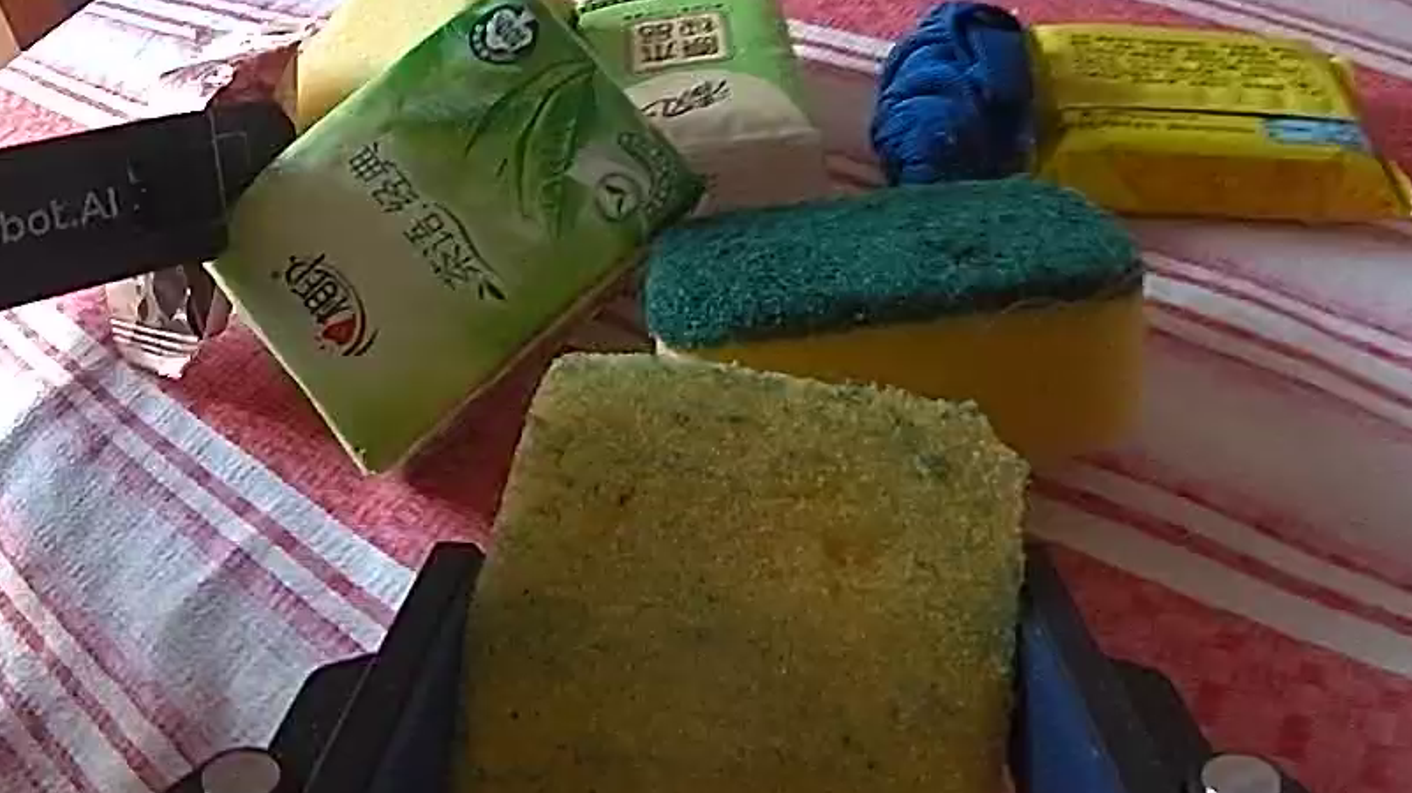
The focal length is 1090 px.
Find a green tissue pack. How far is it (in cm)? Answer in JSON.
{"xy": [459, 207], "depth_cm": 16.6}
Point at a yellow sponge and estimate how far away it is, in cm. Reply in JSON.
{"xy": [743, 596], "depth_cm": 10.1}
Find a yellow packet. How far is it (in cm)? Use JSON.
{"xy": [1155, 118], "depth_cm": 19.9}
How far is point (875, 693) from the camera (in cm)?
9.5
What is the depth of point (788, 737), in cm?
9.3
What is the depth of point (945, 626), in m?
0.099
